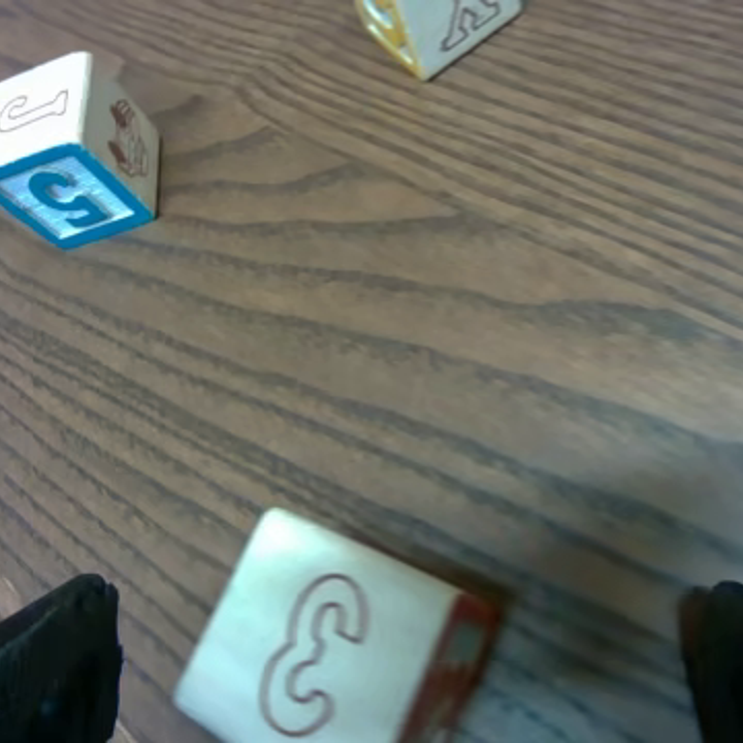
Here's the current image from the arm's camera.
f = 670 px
The numbered cube at column 65, row 162 sideways from the fingers: how far (m)?

left 0.082 m

How far forward of the tool tip is the numbered cube at column 65, row 162, along the tool axis (m)?

around 0.084 m

What's the vertical misalignment between the gripper heading and the numbered cube at column 65, row 162, seen in the wrist cam (m)?

up 0.051 m

